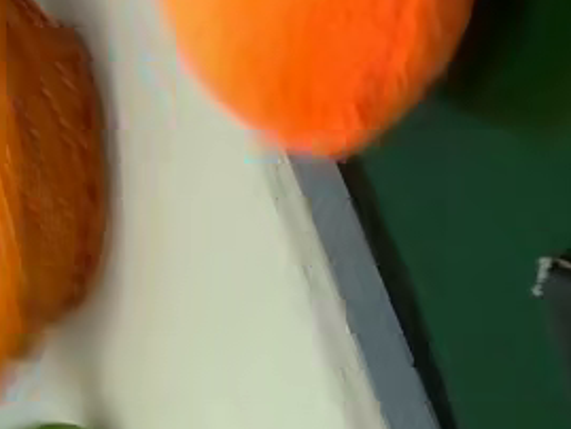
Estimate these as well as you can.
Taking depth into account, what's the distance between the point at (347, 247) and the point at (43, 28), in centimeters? 32.7 cm
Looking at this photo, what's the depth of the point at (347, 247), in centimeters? 15.5 cm
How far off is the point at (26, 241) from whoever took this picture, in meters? 0.385 m
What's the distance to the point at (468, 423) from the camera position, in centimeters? 13.1 cm
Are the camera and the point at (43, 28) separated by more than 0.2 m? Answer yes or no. yes
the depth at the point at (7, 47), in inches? 15.5 in
